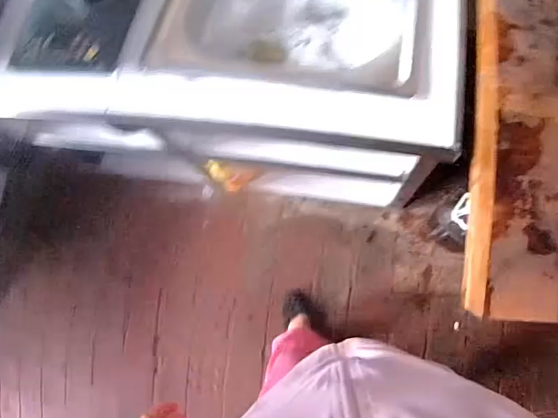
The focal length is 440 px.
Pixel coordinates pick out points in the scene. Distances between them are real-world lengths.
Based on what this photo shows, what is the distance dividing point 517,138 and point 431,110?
5.89 inches

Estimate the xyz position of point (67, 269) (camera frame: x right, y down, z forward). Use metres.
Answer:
(-0.794, 0.220, 1.484)

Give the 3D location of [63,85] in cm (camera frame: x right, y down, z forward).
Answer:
(-43.4, -23.3, 76.5)

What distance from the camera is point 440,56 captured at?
677 mm

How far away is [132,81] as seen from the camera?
75.9 centimetres

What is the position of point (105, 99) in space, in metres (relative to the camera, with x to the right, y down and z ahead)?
(-0.335, -0.198, 0.766)

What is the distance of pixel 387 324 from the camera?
1262mm

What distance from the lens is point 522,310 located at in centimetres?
58.5

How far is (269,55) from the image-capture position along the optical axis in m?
0.820

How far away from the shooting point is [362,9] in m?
0.798

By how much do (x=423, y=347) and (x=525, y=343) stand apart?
1.089 ft

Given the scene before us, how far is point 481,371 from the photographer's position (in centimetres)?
124.2

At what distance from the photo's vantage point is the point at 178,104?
2.421ft

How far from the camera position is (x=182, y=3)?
772 mm

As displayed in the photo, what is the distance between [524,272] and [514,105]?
280mm
